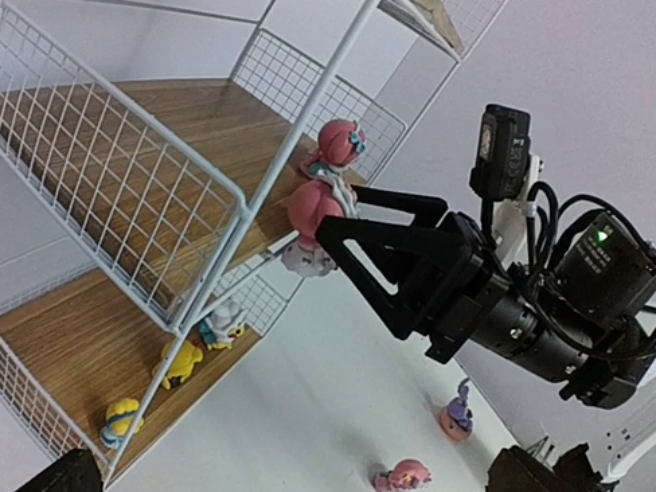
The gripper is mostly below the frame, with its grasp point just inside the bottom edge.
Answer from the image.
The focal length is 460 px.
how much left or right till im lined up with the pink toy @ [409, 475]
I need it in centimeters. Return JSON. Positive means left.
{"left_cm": -13}
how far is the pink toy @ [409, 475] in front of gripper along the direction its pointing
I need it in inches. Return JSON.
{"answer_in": 10}
